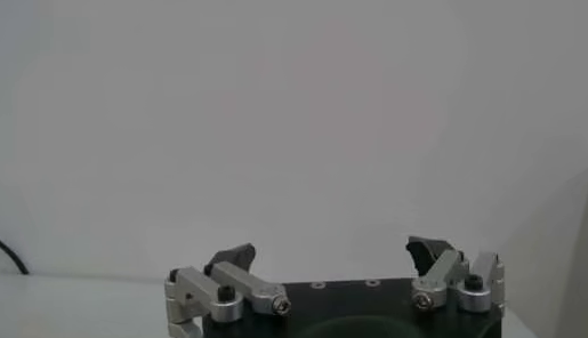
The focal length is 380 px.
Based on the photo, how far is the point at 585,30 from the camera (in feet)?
1.464

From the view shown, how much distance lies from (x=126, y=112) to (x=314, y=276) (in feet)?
1.159

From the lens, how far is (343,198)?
523 millimetres

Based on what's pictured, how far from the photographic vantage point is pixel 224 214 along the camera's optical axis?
54.5cm

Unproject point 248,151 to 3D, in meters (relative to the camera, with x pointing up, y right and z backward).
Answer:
(0.024, -0.062, -0.522)

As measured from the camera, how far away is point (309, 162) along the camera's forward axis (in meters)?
0.517

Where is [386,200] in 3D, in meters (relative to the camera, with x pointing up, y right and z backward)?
(-0.044, 0.129, -0.518)

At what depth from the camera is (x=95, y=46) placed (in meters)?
0.515

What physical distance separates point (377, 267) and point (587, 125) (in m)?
0.340

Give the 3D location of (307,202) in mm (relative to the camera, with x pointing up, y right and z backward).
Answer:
(-47, 20, -529)

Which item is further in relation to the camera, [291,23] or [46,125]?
[46,125]

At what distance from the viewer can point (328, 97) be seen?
1.625ft

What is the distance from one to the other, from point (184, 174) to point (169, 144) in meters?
0.046

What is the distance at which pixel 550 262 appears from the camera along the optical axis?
0.515 m

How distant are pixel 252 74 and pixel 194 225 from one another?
0.231 m

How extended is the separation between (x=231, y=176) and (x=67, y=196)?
245 millimetres

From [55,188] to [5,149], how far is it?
0.088 meters

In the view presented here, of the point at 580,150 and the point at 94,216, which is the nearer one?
the point at 580,150

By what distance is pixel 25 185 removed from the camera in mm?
559

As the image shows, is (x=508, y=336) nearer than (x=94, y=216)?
Yes

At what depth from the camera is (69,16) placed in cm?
51.1
